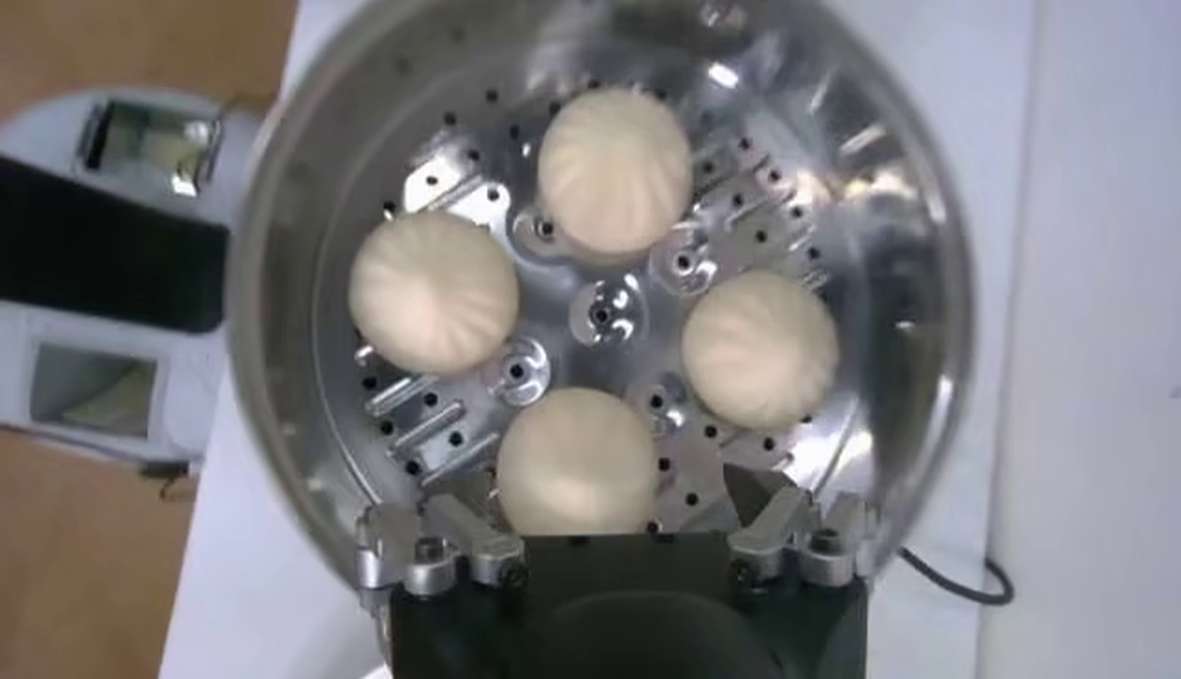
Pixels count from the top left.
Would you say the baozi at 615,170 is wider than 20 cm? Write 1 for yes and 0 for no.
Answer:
0
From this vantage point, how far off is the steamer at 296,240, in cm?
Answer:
Its depth is about 26.3 cm.
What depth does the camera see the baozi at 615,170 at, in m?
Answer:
Somewhere near 0.268 m.
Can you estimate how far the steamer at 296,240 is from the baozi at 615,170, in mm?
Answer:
The distance is about 143 mm.
